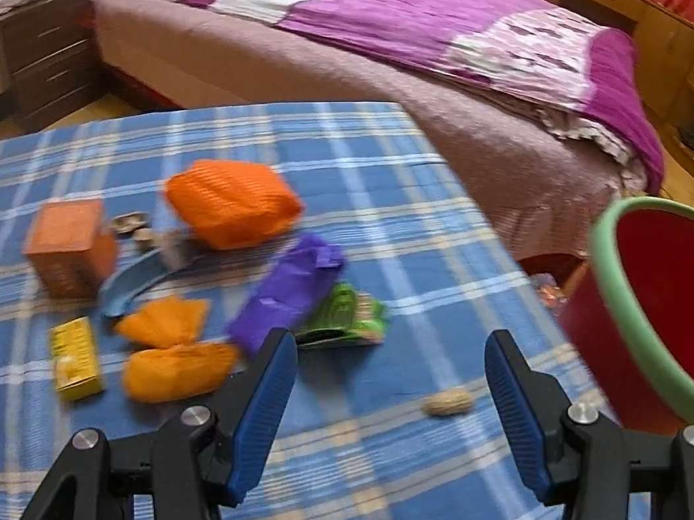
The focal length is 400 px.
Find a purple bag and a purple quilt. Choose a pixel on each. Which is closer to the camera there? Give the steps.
Purple bag: pixel (303, 276), depth ≈ 21.3 cm
Purple quilt: pixel (540, 48), depth ≈ 97.7 cm
Compare the depths: 21.3 < 97.7
Closer: purple bag
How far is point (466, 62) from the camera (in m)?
0.74
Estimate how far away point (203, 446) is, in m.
0.07
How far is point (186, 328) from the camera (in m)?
0.20
